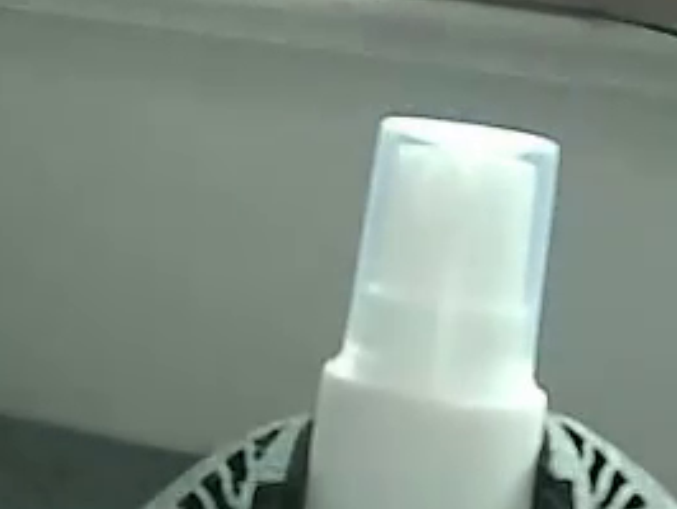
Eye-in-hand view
Input: In the actual world, the surface at x=365, y=492 is how far from the surface at x=614, y=332? Answer in meters. Tell me briefly.
Output: Close to 0.430 m.
Input: What's the depth of the surface at x=640, y=281 in this frame? Answer in meters. Tell me briefly.
Output: Roughly 0.513 m from the viewpoint.
Input: Is the surface at x=614, y=332 less than 0.8 m away from where the picture was taken?
Output: Yes.
